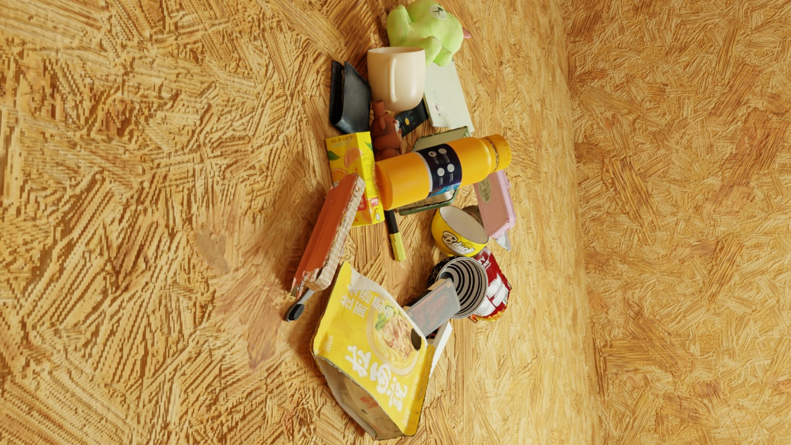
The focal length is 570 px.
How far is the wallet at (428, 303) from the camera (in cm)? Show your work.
Opposite edges: (408, 316), (452, 281)
Real span across the line of sight ~ 10.0 cm
Apparent span = sqrt((452 - 408)**2 + (316 - 281)**2) = 56 px
Distance from the camera = focal length * real span / apparent span = 570 * 10.0 / 56 = 101.8 cm
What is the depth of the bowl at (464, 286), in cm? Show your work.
Opposite edges: (457, 256), (457, 318)
Real span across the line of sight ~ 12.0 cm
Apparent span = 318 - 256 = 62 px
Distance from the camera = focal length * real span / apparent span = 570 * 12.0 / 62 = 110.3 cm
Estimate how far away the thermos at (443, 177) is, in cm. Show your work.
Opposite edges: (377, 186), (510, 148)
Real span across the line of sight ~ 22.0 cm
Apparent span = sqrt((510 - 377)**2 + (186 - 148)**2) = 138 px
Distance from the camera = focal length * real span / apparent span = 570 * 22.0 / 138 = 90.9 cm
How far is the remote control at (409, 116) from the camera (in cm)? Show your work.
Opposite edges: (398, 127), (426, 110)
Real span across the line of sight ~ 6.3 cm
Apparent span = sqrt((426 - 398)**2 + (127 - 110)**2) = 33 px
Distance from the camera = focal length * real span / apparent span = 570 * 6.3 / 33 = 108.8 cm
